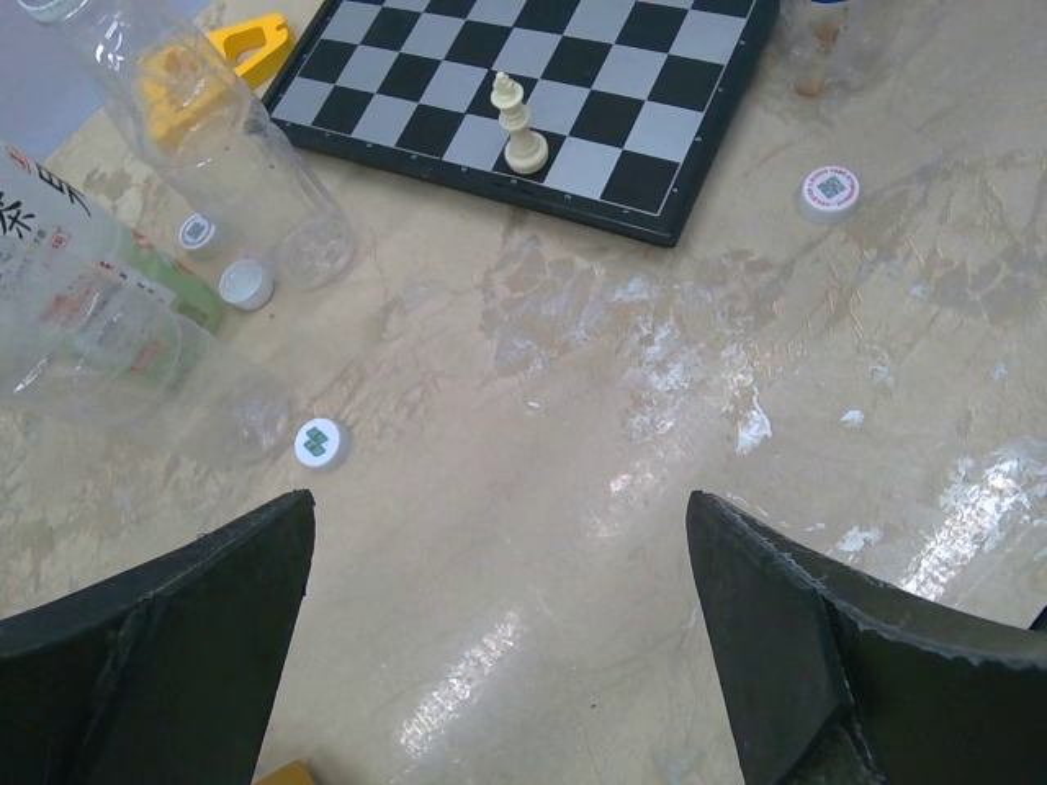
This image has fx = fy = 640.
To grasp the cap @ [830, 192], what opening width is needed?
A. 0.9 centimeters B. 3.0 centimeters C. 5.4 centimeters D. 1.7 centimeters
B. 3.0 centimeters
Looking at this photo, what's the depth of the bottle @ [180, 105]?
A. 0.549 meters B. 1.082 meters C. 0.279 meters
C. 0.279 meters
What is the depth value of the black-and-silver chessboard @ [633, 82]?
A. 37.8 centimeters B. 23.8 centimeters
A. 37.8 centimeters
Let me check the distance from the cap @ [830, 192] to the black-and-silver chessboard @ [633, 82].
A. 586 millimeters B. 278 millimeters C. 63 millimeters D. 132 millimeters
D. 132 millimeters
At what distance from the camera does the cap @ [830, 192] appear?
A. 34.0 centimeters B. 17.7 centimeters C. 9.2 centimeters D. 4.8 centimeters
A. 34.0 centimeters
